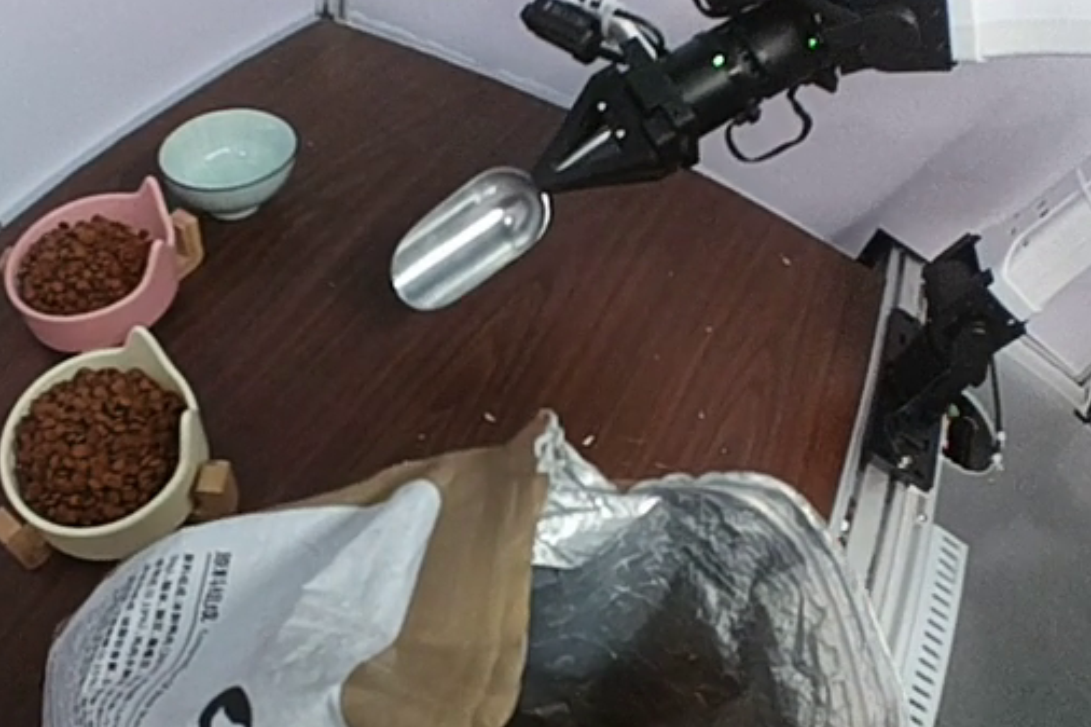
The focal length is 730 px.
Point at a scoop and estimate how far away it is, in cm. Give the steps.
Position in the image: (496, 216)
Opposite edges: (398, 291), (536, 187)
Span in pixels = √((536 − 398)² + (291 − 187)²) = 173 px
Physical span ≈ 11.1 cm
Distance from the camera = focal length × physical span ÷ span in pixels = 730 × 11.1 ÷ 173 = 46.8 cm
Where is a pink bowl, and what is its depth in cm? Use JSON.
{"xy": [104, 326], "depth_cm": 43.0}
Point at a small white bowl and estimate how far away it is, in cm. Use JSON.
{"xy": [229, 158], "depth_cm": 55.0}
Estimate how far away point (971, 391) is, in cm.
57.5
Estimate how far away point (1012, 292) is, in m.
0.412
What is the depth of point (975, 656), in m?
0.439
